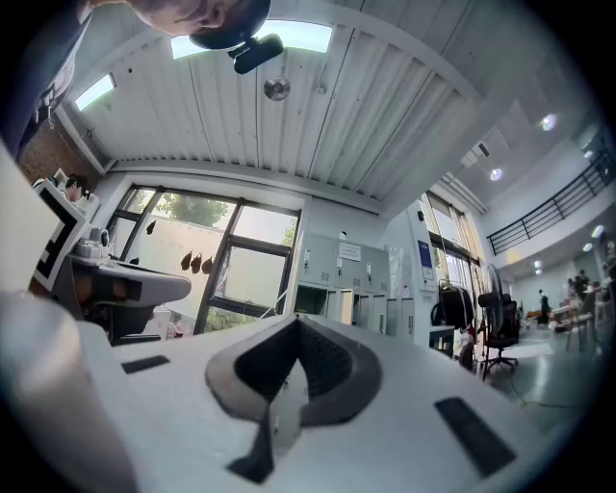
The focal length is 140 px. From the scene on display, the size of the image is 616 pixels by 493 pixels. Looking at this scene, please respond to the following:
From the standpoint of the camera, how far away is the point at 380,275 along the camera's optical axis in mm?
1249

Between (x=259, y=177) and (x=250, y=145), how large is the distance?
437 millimetres

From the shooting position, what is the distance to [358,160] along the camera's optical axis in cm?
160.2

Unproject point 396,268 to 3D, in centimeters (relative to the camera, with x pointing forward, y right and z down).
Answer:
(140.4, 102.8, 25.3)

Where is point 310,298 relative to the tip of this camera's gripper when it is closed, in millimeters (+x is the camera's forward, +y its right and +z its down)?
(1353, 100, 501)

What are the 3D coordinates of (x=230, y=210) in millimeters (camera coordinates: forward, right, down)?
(2069, -1087, -531)

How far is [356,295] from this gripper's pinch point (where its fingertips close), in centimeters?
120.8

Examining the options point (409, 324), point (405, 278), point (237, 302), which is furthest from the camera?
point (237, 302)

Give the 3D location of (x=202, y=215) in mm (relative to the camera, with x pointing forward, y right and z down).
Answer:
(1957, -1515, -457)

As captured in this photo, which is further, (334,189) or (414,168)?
(334,189)

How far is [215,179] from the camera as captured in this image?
1.858 metres

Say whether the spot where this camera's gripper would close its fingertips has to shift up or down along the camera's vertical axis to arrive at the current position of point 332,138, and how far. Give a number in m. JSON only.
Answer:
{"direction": "up", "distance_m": 1.258}

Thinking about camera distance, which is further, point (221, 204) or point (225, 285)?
point (221, 204)

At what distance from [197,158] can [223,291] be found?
2.036 meters

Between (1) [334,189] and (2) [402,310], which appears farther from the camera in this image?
(1) [334,189]

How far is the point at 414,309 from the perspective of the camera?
934mm

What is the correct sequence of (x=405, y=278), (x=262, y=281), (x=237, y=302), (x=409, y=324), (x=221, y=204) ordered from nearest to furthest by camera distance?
(x=409, y=324) → (x=405, y=278) → (x=237, y=302) → (x=262, y=281) → (x=221, y=204)

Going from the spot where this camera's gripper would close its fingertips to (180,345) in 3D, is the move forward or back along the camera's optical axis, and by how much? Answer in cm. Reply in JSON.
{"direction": "back", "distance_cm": 5.6}

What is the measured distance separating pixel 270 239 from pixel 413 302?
1805 mm

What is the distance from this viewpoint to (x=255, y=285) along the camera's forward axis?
5.976ft

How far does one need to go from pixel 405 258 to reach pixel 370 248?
0.572 meters

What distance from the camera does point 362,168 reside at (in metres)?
1.688

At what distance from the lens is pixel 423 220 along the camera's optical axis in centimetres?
240.1

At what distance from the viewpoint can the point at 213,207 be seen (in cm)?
203.9

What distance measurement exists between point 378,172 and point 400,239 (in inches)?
44.16

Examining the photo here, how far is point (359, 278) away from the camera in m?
1.201

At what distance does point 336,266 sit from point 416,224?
7.355ft
